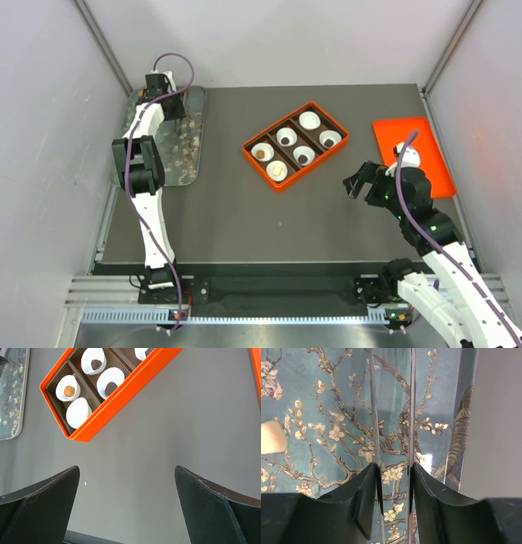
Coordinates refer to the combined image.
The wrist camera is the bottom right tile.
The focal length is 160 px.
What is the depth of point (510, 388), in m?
0.19
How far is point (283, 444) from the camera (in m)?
0.16
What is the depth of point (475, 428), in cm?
19.4
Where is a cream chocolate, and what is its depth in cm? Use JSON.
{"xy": [272, 437], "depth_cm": 15.7}
